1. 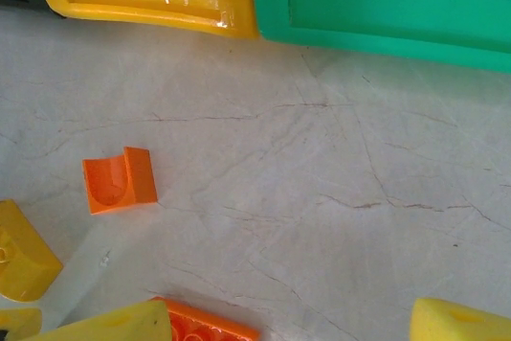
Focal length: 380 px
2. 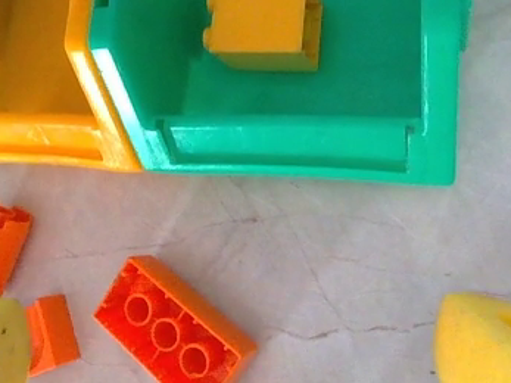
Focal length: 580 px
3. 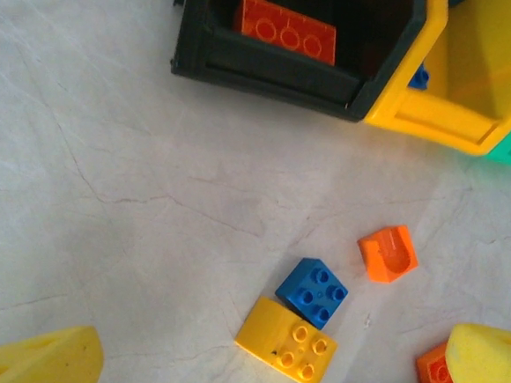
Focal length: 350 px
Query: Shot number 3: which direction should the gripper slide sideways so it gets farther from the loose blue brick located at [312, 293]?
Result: Left
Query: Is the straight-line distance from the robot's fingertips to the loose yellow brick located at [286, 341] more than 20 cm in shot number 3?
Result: No
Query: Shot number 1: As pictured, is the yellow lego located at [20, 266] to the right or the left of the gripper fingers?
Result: Left
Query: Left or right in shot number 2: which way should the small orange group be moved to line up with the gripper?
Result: Right
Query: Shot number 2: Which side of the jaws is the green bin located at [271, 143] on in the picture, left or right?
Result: Right
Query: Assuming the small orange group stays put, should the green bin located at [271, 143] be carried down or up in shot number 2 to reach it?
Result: Down
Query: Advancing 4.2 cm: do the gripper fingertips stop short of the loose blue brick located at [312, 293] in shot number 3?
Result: Yes
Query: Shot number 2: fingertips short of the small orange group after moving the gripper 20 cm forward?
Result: No
